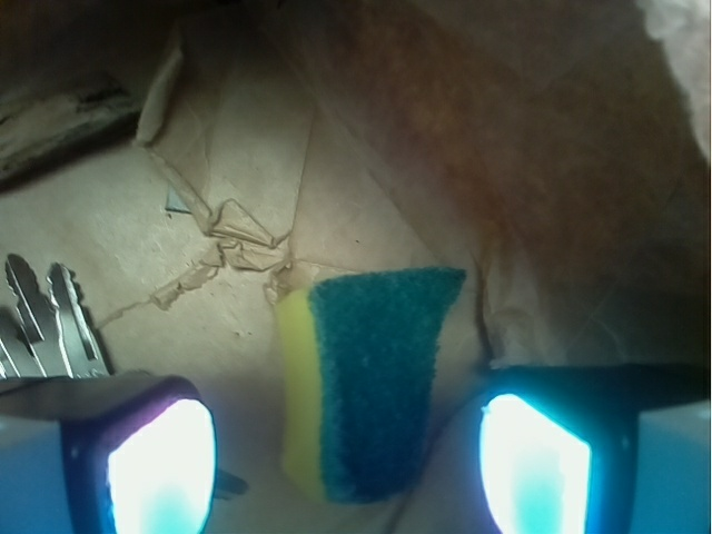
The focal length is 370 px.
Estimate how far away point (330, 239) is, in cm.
11.6
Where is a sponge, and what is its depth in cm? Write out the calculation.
Location: (373, 377)
Endpoints: (370, 273), (380, 500)
Apparent size = sqrt((380 - 370)^2 + (500 - 273)^2) = 227 px
Physical size: about 5.0 cm
Distance from the camera = focal length * physical size / apparent size = 370 * 5.0 / 227 = 8.1 cm
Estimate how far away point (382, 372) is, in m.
0.08
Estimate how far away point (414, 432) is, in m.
0.08
